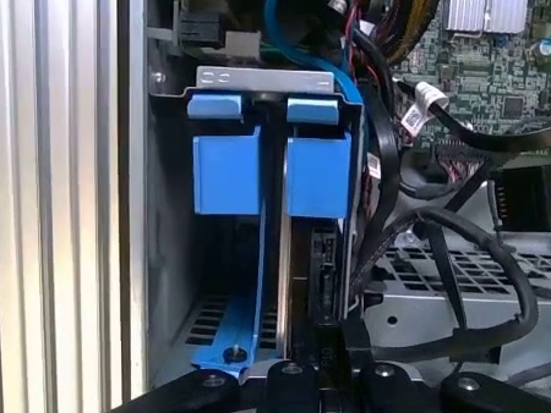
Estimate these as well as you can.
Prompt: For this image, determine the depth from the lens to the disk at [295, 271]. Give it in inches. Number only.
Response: 6.7

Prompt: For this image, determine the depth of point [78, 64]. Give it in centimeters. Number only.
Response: 30.7

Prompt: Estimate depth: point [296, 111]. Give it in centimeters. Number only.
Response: 15.1

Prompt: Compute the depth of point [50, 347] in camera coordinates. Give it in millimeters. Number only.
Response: 342

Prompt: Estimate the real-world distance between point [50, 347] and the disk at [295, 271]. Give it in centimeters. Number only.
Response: 24.9

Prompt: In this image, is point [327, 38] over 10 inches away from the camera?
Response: No.

